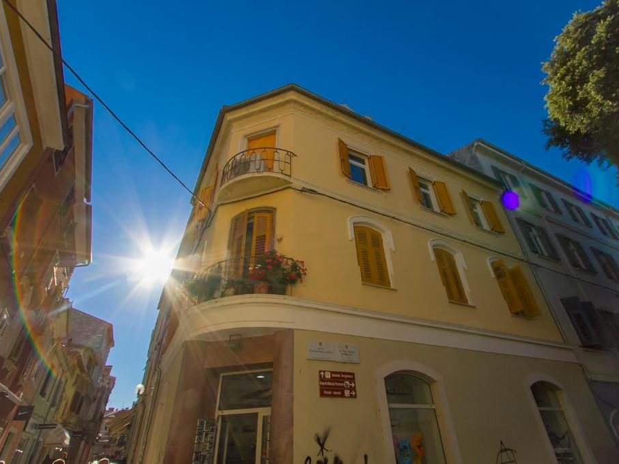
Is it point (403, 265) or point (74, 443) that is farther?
point (74, 443)

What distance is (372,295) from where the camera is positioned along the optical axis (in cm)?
779

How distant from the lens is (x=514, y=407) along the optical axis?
7.82 metres

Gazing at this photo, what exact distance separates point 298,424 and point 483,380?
505cm

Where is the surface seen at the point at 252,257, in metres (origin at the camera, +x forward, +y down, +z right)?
(7.29, 0.58, -1.28)

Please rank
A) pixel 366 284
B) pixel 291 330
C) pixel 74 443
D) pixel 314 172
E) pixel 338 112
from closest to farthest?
pixel 291 330 → pixel 366 284 → pixel 314 172 → pixel 338 112 → pixel 74 443

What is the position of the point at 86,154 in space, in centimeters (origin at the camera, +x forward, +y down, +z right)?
(1162, -276, -790)

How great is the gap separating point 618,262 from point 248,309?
2110cm

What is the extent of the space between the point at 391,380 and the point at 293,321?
265 cm

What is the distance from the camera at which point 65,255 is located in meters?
14.2

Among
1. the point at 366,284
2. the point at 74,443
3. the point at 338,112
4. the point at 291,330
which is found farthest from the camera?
the point at 74,443

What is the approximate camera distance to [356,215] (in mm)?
9065

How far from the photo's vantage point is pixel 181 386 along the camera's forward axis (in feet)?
21.7

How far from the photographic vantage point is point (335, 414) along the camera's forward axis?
585 centimetres

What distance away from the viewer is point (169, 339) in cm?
1093

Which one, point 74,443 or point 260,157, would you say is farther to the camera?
point 74,443

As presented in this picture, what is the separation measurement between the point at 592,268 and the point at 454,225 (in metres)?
9.49

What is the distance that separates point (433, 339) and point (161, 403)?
7.81 m

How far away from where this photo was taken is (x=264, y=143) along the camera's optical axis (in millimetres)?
10268

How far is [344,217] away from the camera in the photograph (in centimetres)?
885

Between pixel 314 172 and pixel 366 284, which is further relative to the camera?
pixel 314 172

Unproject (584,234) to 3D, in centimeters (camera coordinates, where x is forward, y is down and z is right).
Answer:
(1703, 13, 1487)

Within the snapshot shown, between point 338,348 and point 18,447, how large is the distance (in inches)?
826
